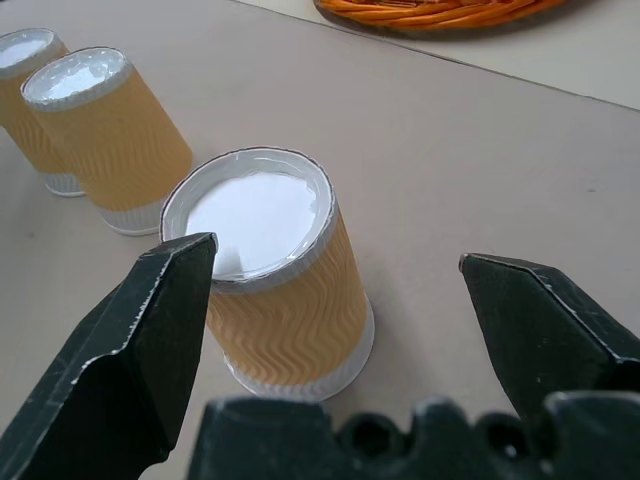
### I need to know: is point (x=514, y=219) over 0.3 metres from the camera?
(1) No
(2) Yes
1

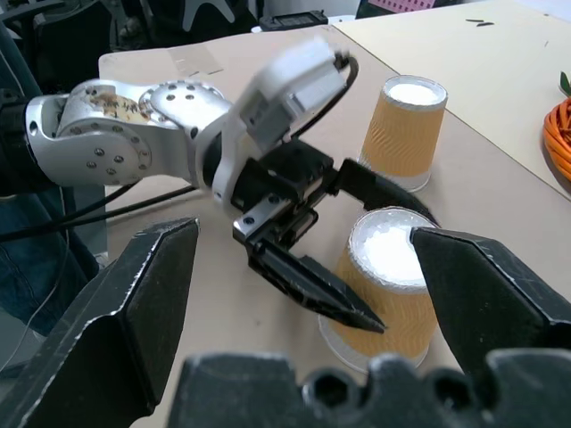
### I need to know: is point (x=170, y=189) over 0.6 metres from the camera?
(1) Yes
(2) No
2

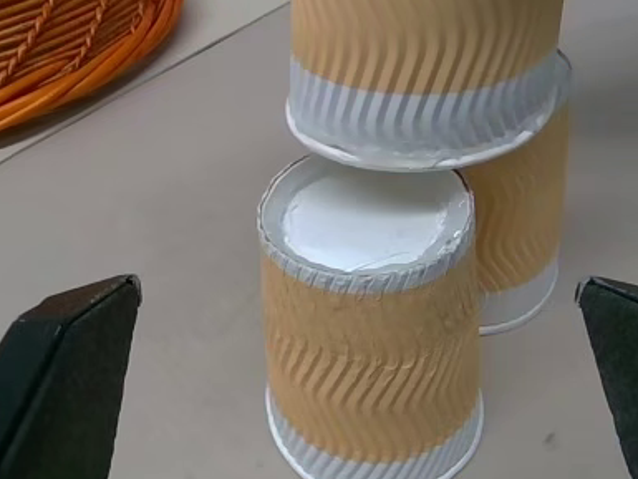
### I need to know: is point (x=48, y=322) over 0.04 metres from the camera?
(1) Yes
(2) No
1

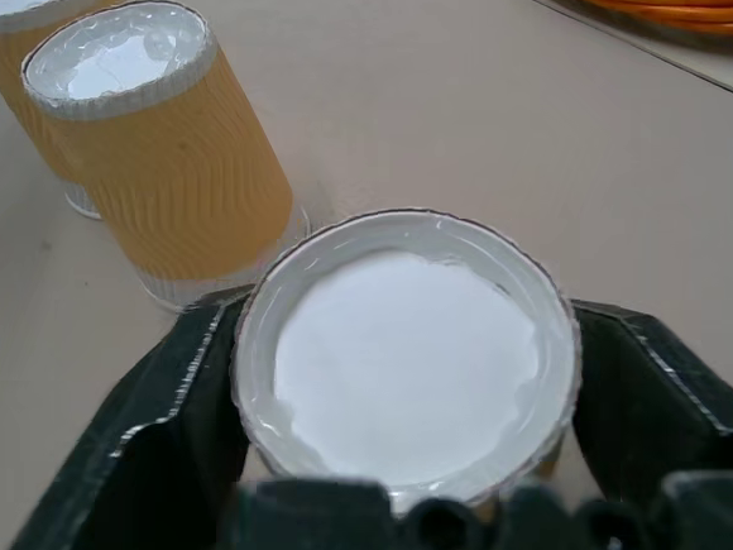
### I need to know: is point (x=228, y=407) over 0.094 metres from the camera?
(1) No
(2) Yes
1

